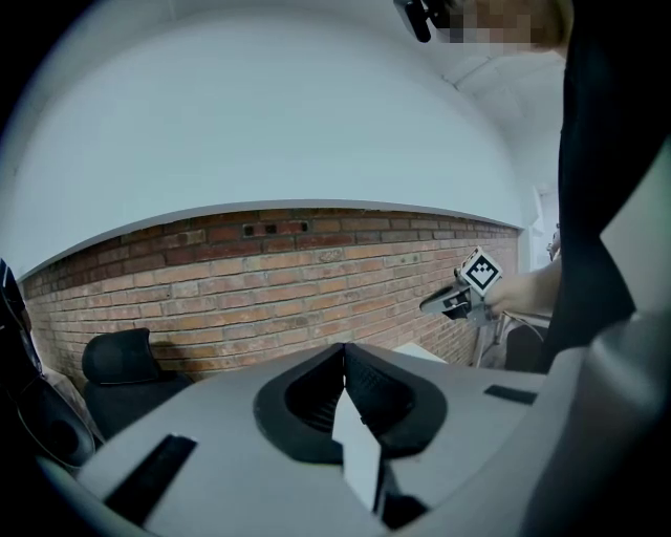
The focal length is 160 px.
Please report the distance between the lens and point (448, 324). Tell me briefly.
About 917 mm from the camera.
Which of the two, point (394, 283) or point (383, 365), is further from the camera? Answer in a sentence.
Point (394, 283) is the farther one.
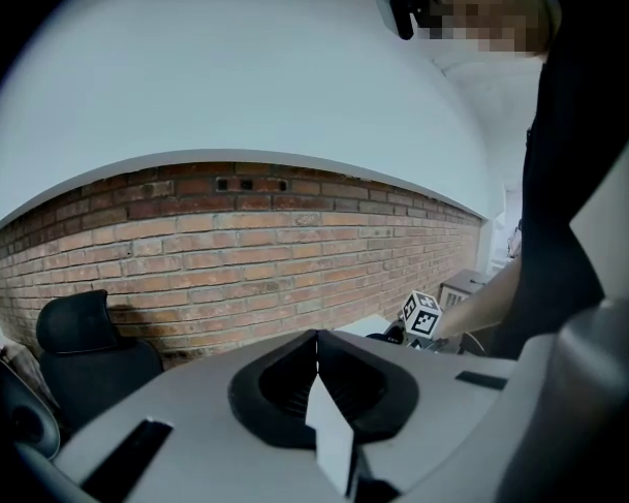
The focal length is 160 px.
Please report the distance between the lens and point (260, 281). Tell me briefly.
About 527 mm from the camera.
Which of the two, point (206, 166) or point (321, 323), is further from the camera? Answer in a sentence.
Point (321, 323) is the farther one.
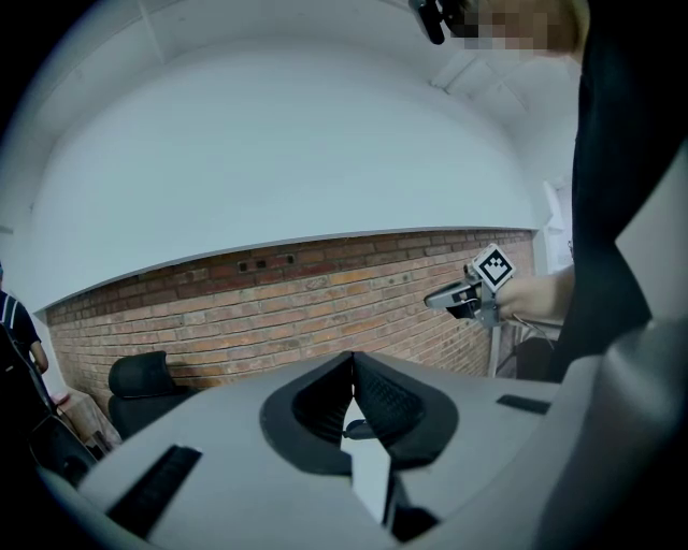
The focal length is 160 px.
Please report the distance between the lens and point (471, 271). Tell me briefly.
About 290 mm from the camera.
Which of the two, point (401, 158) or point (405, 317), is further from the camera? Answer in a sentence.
Point (405, 317) is the farther one.
